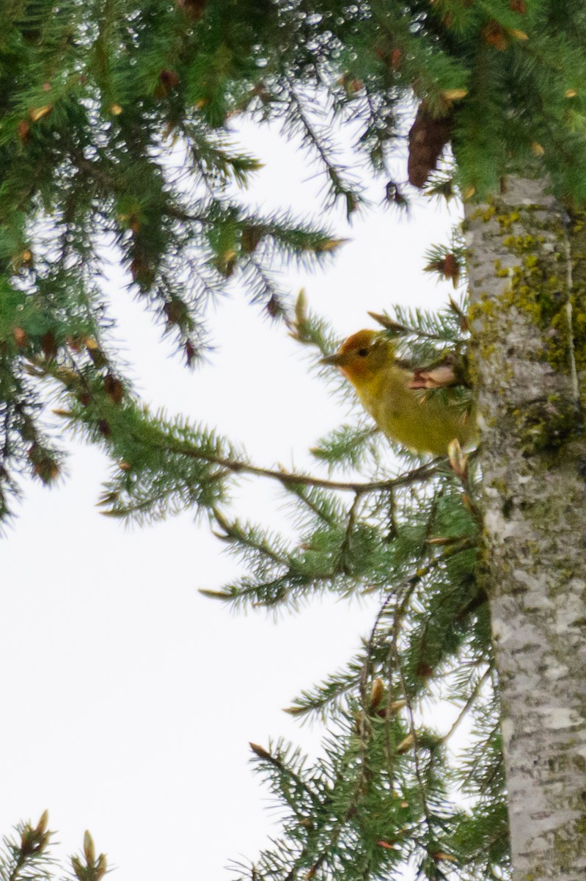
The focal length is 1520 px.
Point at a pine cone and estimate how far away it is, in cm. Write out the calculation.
Pixel: (426, 144)
Opposite edges: (415, 186), (433, 117)
Span in the image = √((433 − 415)² + (186 − 117)²) = 71 px
Physical span ≈ 4.0 cm
Distance = focal length × physical span / span in the image = 1520 × 4.0 / 71 = 85.6 cm
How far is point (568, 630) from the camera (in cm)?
82.1
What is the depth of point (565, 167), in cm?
77.8
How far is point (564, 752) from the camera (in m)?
0.803
